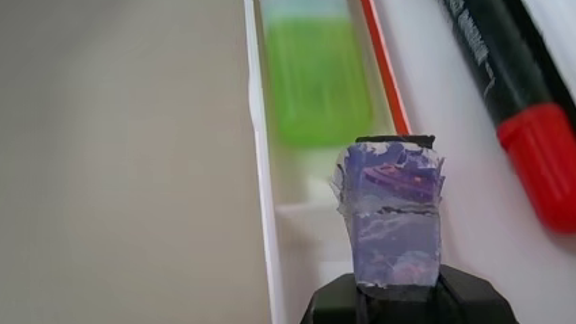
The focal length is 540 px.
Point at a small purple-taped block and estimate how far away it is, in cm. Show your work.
Position in the image: (395, 213)
Edges: (385, 295), (388, 137)
Apparent size = sqrt((388 - 385)**2 + (295 - 137)**2) = 158 px
Real size ~ 2.9 cm
Depth = focal length * real size / apparent size = 540 * 2.9 / 158 = 9.9 cm
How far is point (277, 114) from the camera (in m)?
0.14
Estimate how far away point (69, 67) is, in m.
0.16
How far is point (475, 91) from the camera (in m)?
0.17
